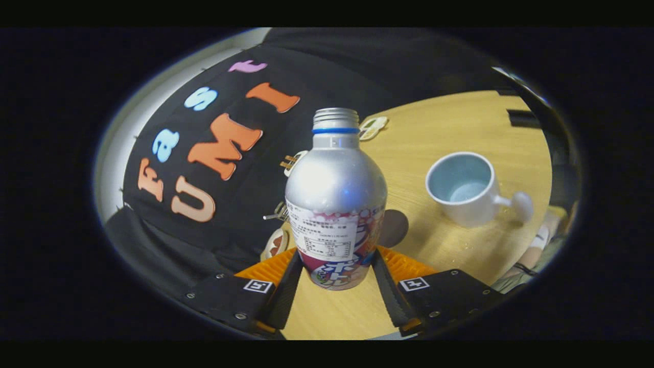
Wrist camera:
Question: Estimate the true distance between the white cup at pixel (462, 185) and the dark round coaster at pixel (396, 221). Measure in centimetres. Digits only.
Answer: 12.2

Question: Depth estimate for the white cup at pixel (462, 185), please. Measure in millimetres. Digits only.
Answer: 162

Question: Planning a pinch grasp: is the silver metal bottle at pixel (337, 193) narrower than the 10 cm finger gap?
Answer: Yes

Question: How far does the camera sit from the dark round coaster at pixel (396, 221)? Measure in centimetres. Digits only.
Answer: 24.7

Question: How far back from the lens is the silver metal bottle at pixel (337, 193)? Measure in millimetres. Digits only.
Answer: 81

